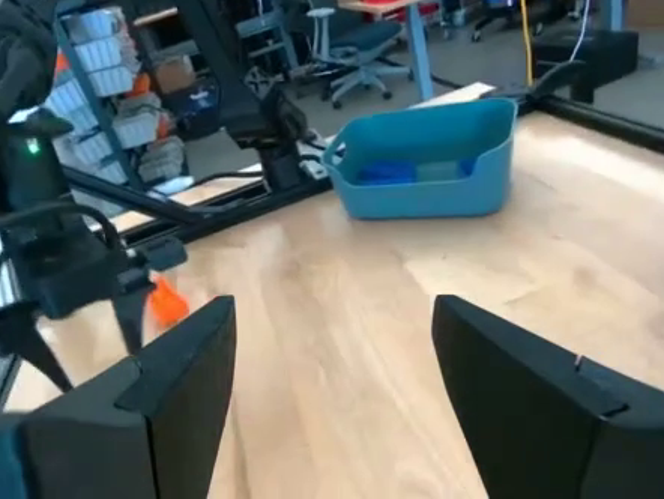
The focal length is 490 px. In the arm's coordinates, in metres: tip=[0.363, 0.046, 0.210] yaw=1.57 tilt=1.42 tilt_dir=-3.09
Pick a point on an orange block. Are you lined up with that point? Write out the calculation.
Orange block: at (166, 304)
Going straight down, the gripper lands: below the picture
Offset right in the picture ≈ -0.215 m
Offset up in the picture ≈ 0.319 m
Picture right, in the arm's axes = (cos(yaw), sin(yaw)) = (cos(1.57), sin(1.57)) = (0.001, 1.000)
Picture up, in the arm's axes = (-sin(yaw), cos(yaw)) = (-1.000, 0.001)
Move = offset right × picture right + offset up × picture up = -0.215 × (0.001, 1.000) + 0.319 × (-1.000, 0.001) = (-0.319, -0.215) m
Goal = tip + move = (0.363, 0.046) + (-0.319, -0.215) = (0.044, -0.169) m
Length of the move = √((-0.319)² + (-0.215)²) = 0.385 m
Lined up (within 0.02 m)? 0.385 ≥ 0.02, so no
